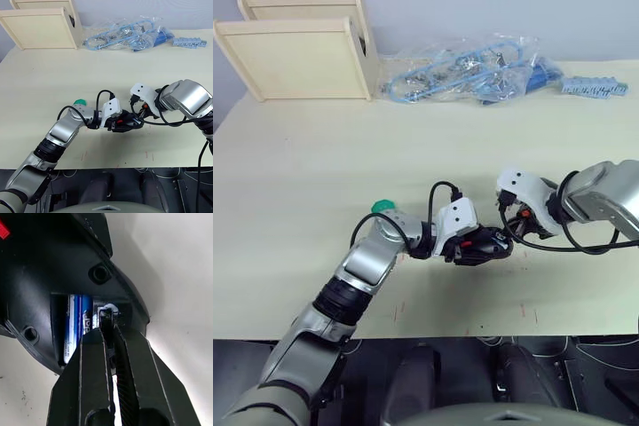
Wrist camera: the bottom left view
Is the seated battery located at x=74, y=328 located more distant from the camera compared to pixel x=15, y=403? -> no
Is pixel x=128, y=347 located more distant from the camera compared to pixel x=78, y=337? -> no
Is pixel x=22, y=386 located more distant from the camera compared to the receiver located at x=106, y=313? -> yes
